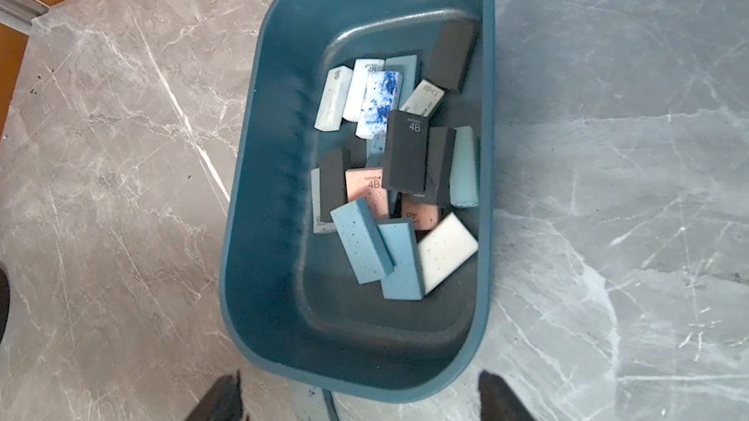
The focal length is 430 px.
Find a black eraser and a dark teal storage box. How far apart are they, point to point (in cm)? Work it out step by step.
Black eraser: pixel (455, 43), depth ~ 29.1 cm
Dark teal storage box: pixel (319, 327), depth ~ 29.2 cm
Offset in the image plane ~ 20.3 cm
Depth offset = 29.2 - 29.1 = 0.1 cm
Straight-line distance = sqrt(offset in the image plane**2 + depth offset**2) = sqrt(20.3**2 + 0.1**2) = 20.3 cm
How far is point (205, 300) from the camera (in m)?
0.355
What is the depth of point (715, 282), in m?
0.207
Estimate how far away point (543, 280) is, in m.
0.242
